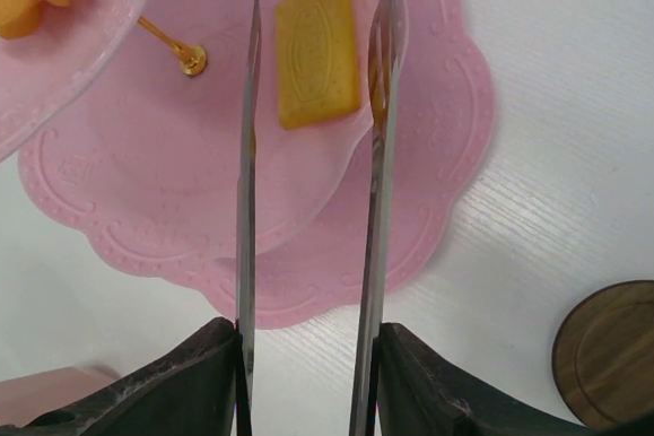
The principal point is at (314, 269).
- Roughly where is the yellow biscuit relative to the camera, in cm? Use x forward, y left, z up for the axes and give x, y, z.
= 19.4, -0.1, 8.4
